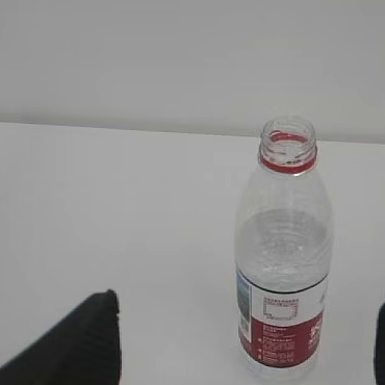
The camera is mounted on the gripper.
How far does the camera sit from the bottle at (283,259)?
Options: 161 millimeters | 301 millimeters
301 millimeters
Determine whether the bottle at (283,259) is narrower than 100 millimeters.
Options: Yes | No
Yes
